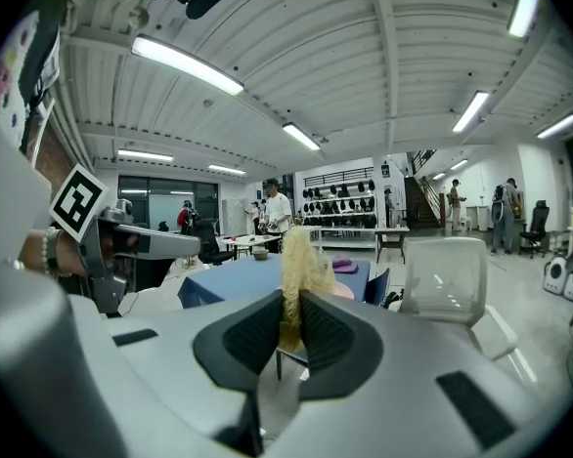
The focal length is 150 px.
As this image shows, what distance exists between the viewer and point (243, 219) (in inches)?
193.70

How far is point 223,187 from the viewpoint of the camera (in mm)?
4575

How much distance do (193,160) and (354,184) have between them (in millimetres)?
4176

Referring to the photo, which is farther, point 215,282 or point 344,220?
point 344,220

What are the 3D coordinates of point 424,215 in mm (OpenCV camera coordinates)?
(4220, -339, 3432)

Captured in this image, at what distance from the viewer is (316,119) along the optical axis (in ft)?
7.103

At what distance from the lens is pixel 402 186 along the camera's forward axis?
374.0 centimetres

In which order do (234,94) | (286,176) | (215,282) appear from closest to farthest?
(215,282), (234,94), (286,176)

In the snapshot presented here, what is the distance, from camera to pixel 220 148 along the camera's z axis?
3.033m

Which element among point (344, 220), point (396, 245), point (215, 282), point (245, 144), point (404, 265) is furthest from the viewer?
point (344, 220)

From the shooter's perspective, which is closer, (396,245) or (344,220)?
(396,245)

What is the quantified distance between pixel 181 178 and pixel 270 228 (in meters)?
3.673

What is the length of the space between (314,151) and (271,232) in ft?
7.719

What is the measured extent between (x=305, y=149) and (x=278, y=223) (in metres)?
2.308

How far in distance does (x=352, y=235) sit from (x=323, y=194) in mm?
1413

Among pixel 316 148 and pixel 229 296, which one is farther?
pixel 316 148

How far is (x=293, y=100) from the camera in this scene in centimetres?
167.6

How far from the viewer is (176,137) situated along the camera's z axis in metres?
2.216

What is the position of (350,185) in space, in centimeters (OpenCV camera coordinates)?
(151.5, -103.0, 318.9)

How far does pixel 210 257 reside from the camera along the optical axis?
2328 mm

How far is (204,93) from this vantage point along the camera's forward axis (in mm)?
1339

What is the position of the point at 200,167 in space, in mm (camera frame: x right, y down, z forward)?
(-2587, -1803, 3840)

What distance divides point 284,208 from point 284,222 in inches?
8.04
